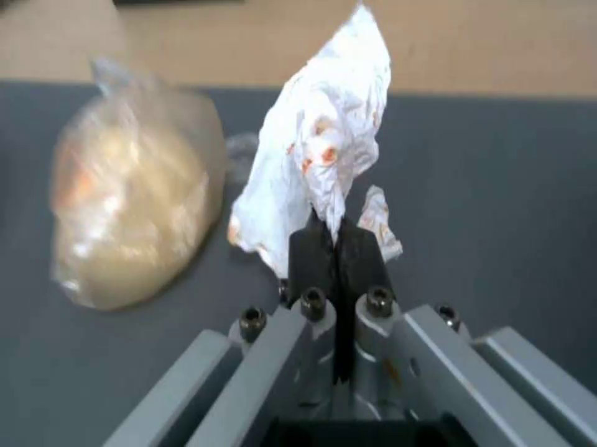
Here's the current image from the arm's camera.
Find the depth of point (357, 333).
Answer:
Its depth is about 9.3 cm.
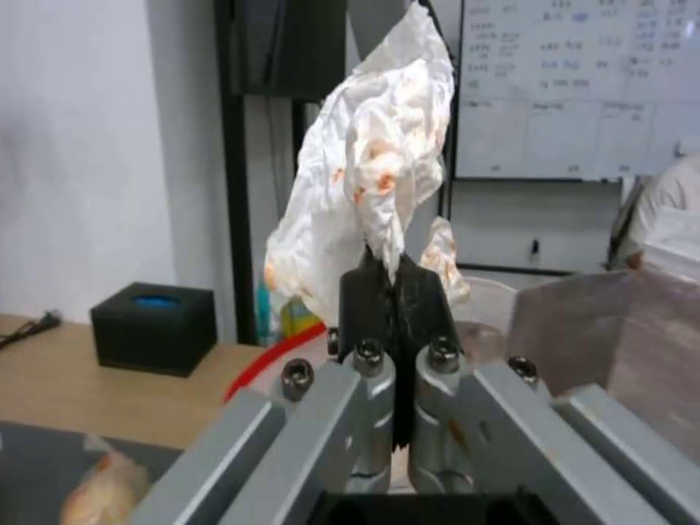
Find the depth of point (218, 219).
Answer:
Its depth is about 95.1 cm.
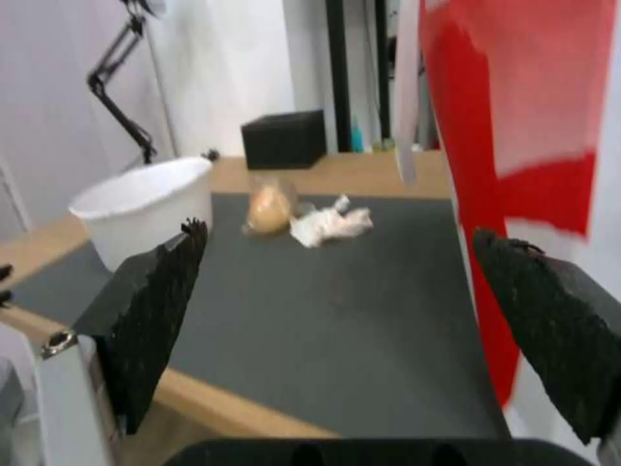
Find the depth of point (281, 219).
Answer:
Its depth is about 53.6 cm.
